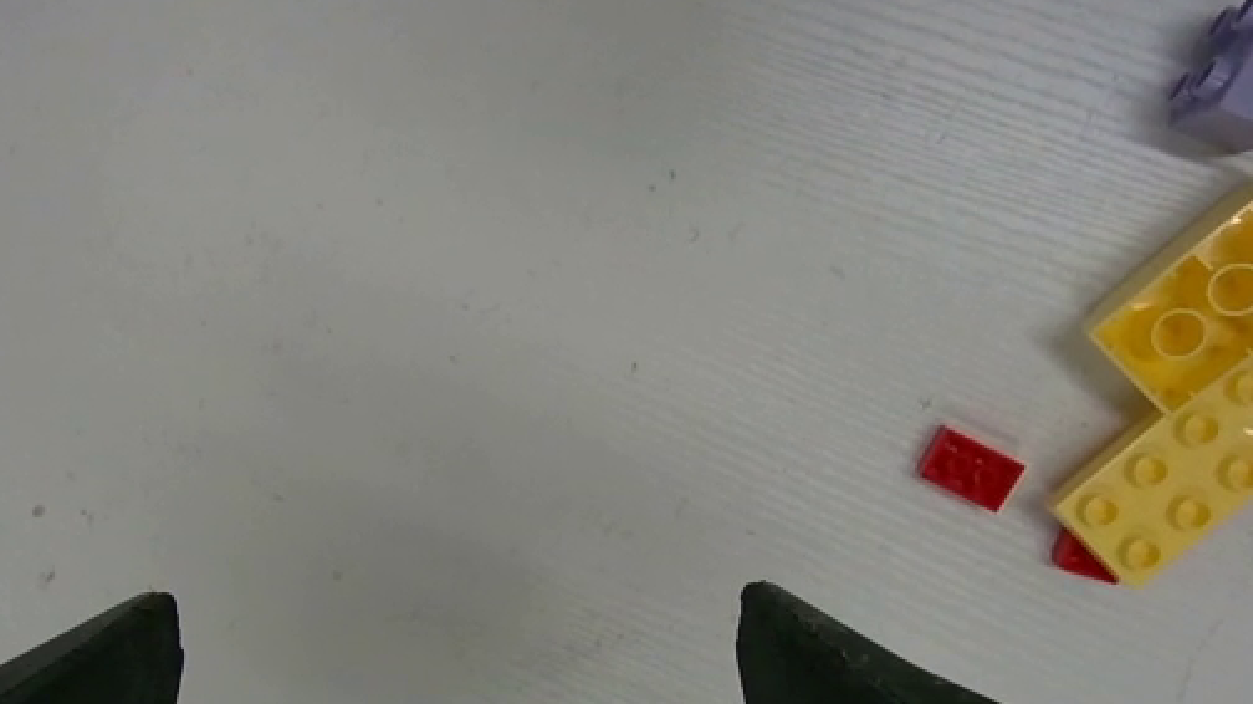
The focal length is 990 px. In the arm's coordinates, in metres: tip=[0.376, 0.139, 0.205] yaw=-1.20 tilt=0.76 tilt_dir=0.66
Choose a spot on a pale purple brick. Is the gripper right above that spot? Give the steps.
Pale purple brick: at (1239, 78)
Going straight down, the gripper lands at: (626, 460)
Gap right in the picture ~ 0.149 m
Gap up in the picture ~ 0.098 m
Picture right, in the arm's axes = (cos(yaw), sin(yaw)) = (cos(-1.20), sin(-1.20)) = (0.362, -0.932)
Picture up, in the arm's axes = (-sin(yaw), cos(yaw)) = (0.932, 0.362)
Move = gap right * picture right + gap up * picture up = 0.149 * (0.362, -0.932) + 0.098 * (0.932, 0.362) = (0.145, -0.103) m
New position = tip + move = (0.376, 0.139) + (0.145, -0.103) = (0.521, 0.036) m
Distance to move = sqrt(0.145**2 + (-0.103)**2) = 0.178 m
Lined up (within 0.02 m)? 0.178 >= 0.02, so no
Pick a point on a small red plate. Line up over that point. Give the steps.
Small red plate: at (970, 466)
Going straight down, the gripper lands at: (626, 460)
Gap right in the picture ~ 0.101 m
Gap up in the picture ~ 0.001 m
Picture right, in the arm's axes = (cos(yaw), sin(yaw)) = (cos(-1.20), sin(-1.20)) = (0.362, -0.932)
Picture up, in the arm's axes = (-sin(yaw), cos(yaw)) = (0.932, 0.362)
Move = gap right * picture right + gap up * picture up = 0.101 * (0.362, -0.932) + 0.001 * (0.932, 0.362) = (0.037, -0.094) m
New position = tip + move = (0.376, 0.139) + (0.037, -0.094) = (0.413, 0.045) m
Distance to move = sqrt(0.037**2 + (-0.094)**2) = 0.101 m
Lined up already (within 0.02 m)? 0.101 >= 0.02, so no
